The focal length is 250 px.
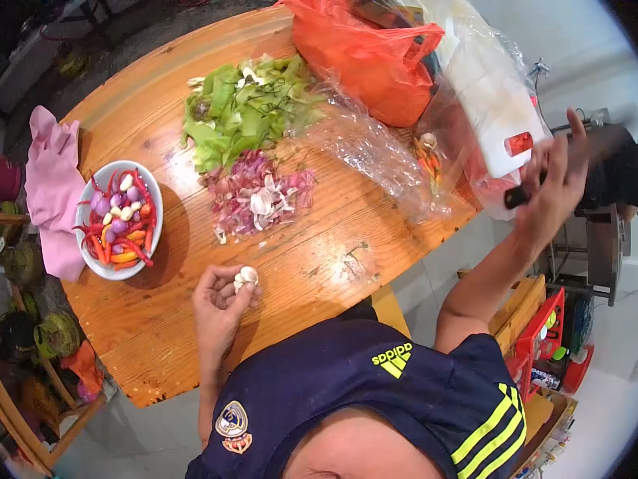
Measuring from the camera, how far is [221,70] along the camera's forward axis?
28.0 cm

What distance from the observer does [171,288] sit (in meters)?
0.302

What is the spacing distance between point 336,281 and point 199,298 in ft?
0.639

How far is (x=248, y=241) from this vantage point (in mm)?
330

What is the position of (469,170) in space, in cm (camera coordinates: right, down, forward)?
(28.0, -12.6, 37.8)

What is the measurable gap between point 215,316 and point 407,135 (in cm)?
41.5

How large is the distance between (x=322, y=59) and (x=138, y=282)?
1.423 ft

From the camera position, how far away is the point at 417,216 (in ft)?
1.281

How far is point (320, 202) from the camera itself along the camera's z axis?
1.168 feet

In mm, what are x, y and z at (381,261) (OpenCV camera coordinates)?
(99, 34, 376)

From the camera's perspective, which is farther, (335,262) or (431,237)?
(431,237)

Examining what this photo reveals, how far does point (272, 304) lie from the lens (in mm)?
338

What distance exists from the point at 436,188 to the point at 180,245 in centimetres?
42.1

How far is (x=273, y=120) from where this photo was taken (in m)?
0.300

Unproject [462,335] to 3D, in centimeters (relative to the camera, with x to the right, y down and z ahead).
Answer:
(21.1, 13.9, 29.3)

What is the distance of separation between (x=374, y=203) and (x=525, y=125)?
0.351 metres

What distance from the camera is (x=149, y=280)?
0.293m

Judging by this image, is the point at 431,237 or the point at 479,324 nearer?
the point at 479,324

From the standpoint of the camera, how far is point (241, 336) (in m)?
0.324

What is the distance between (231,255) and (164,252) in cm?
10.3
